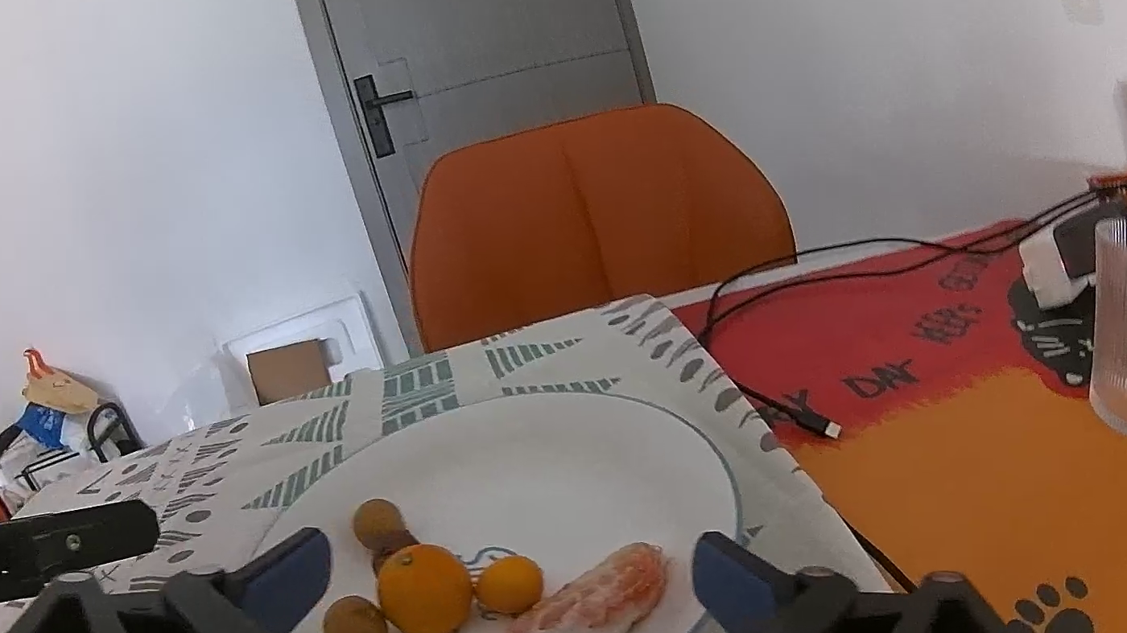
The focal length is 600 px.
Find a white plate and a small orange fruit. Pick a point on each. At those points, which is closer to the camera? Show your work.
White plate: pixel (555, 479), depth ≈ 28.4 cm
Small orange fruit: pixel (426, 589), depth ≈ 21.4 cm
Depths: 21.4 < 28.4
Answer: small orange fruit
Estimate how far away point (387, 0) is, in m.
1.35
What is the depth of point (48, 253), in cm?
147.2
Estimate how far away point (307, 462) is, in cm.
39.0
